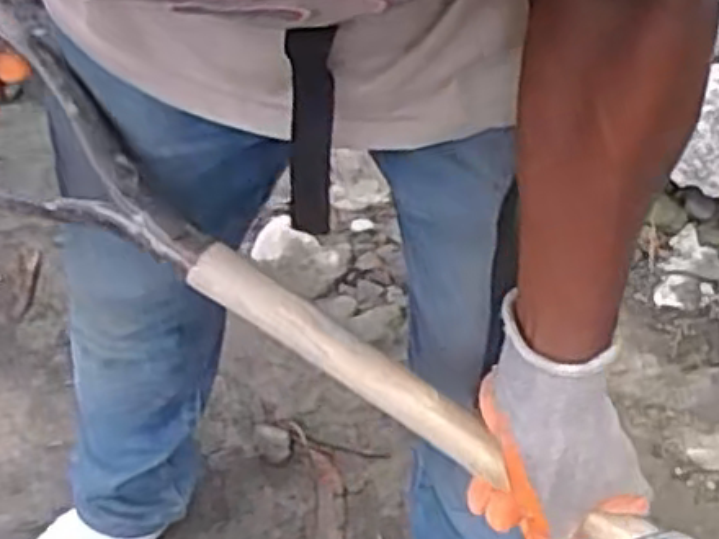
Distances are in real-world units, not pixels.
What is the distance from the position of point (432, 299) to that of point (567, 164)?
0.234m

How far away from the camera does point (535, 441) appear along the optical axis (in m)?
0.493

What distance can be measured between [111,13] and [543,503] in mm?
357

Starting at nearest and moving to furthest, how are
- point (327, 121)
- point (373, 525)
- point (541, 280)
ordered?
point (541, 280)
point (327, 121)
point (373, 525)

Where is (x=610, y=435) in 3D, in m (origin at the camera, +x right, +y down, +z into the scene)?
(0.132, 0.088, 0.504)

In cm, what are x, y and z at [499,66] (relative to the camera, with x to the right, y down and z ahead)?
(7.6, -10.9, 52.9)

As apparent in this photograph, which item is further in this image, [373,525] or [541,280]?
[373,525]

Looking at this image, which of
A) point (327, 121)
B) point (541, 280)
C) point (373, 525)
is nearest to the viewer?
point (541, 280)

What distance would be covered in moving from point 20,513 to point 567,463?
806 mm

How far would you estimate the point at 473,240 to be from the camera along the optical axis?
1.943ft

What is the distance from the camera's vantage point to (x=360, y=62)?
52.2 centimetres

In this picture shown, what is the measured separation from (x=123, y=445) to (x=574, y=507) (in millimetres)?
545

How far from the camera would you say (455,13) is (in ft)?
1.678

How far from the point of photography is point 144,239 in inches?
24.49

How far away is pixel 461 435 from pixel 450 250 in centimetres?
11.4

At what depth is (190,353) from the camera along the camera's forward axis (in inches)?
33.66

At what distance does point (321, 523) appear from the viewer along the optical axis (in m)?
1.082

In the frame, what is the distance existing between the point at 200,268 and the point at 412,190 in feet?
0.444

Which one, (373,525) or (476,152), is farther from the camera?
(373,525)

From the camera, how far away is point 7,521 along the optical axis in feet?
3.668

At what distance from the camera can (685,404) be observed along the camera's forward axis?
1.142m

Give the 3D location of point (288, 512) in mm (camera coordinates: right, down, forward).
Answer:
(-76, 267, 1094)
